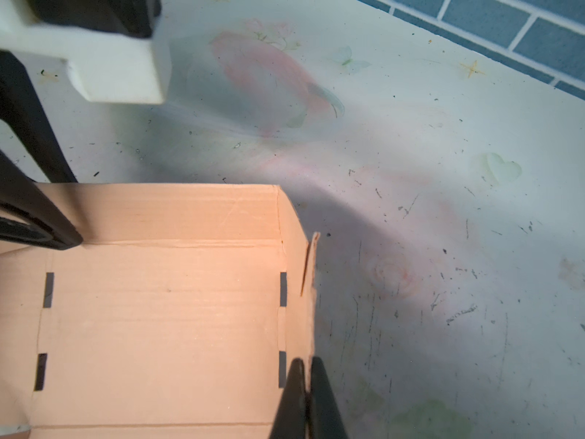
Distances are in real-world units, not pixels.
Measure how far the point at <378, 214> and the point at <411, 236> are from each other. Round it.

3 centimeters

How far is the point at <506, 122> from where the picture was taken? Round it.

26 centimeters

distance camera the point at <219, 308>
Round it.

16 centimeters

Estimate, in the real 3D scene, the distance from the point at <469, 417> to the point at <506, 122>. Round it.

27 centimeters

Report the depth value at the point at <469, 417>. Round it.

15 centimeters

What distance is the point at <434, 87> from the camera at? Round it.

28 centimeters

what depth is the point at <378, 214> at
Round it.

21 centimeters

